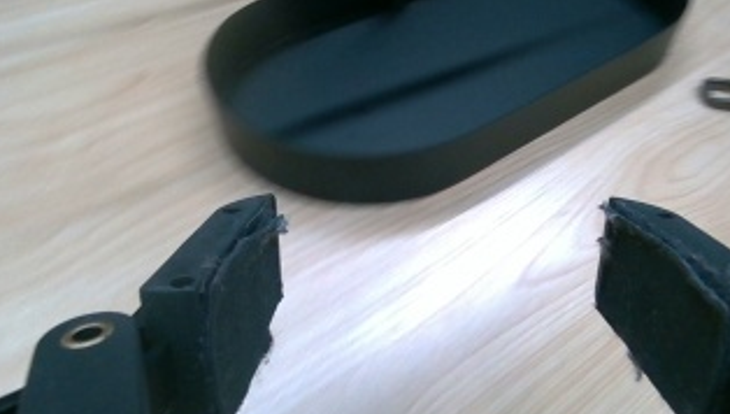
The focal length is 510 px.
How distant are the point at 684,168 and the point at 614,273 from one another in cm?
17.6

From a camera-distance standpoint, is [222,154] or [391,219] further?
[222,154]

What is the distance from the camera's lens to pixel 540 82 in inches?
10.76

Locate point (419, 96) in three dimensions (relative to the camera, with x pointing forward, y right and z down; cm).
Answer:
(26.7, 2.9, -5.9)

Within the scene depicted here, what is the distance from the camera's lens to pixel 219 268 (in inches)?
2.96

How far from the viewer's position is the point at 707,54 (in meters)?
0.29

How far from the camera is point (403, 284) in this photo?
0.19 metres

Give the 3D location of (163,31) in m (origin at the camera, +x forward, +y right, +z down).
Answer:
(0.319, -0.125, -0.110)

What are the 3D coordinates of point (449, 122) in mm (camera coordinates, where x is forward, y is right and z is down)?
(253, 43, -43)

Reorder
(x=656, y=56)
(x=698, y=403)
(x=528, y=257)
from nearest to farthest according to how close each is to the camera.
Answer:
(x=698, y=403) < (x=528, y=257) < (x=656, y=56)

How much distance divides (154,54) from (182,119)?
0.223 ft

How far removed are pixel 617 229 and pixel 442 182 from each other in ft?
0.43

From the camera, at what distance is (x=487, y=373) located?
0.17 meters

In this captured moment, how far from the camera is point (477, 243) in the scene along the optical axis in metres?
0.20

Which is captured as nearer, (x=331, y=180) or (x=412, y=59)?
(x=331, y=180)

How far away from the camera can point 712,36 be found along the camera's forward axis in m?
0.30

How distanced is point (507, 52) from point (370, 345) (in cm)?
19.9

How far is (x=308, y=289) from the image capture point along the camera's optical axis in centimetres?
19.3

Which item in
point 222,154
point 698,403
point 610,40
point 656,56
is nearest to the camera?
point 698,403

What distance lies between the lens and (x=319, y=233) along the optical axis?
0.21m

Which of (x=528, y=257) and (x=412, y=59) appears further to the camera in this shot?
(x=412, y=59)

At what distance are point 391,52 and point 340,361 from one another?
0.617ft
